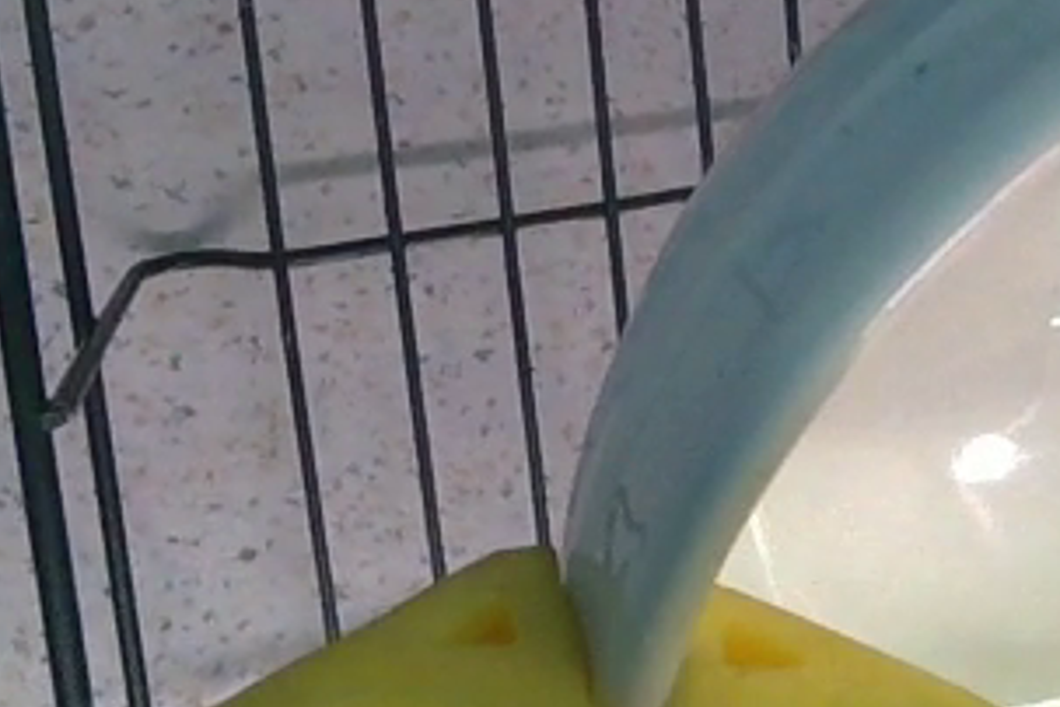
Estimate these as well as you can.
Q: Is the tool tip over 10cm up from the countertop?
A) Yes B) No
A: A) Yes
